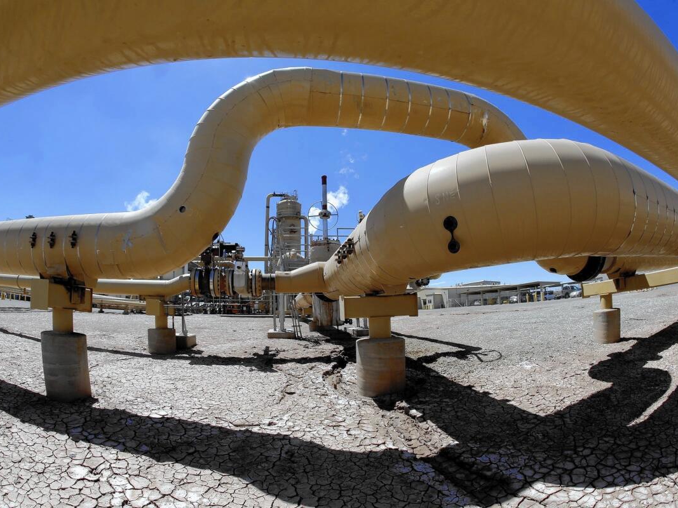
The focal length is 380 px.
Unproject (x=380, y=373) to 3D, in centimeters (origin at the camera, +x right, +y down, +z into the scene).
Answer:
(66, 192, 612)

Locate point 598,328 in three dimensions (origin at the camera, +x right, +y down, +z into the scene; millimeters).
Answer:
(5906, 1703, 8638)

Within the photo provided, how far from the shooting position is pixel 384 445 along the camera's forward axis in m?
4.43

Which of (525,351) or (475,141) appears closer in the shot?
(475,141)

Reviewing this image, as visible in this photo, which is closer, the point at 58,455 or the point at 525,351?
the point at 58,455

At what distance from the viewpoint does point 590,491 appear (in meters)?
3.22

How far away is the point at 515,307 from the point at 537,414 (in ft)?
56.5

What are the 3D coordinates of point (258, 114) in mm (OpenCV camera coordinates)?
(-1232, -2145, 5899)

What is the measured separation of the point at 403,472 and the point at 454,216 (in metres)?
2.60

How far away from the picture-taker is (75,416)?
4.66 m

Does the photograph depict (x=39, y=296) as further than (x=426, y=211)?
Yes

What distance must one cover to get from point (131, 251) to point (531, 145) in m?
5.22

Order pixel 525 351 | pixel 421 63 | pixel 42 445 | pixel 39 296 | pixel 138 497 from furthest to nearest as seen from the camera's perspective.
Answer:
pixel 525 351 → pixel 39 296 → pixel 42 445 → pixel 138 497 → pixel 421 63

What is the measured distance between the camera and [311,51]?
2.31 m

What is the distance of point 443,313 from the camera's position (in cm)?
2147

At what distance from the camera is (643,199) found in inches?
145

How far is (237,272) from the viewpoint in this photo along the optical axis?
8537mm

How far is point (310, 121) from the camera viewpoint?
6.20m

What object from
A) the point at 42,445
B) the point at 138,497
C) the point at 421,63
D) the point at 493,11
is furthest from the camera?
the point at 42,445

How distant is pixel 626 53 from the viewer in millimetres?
2076

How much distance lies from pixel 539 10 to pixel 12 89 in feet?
11.8

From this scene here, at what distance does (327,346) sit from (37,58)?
1011 cm

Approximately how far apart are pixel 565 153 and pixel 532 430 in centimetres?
317
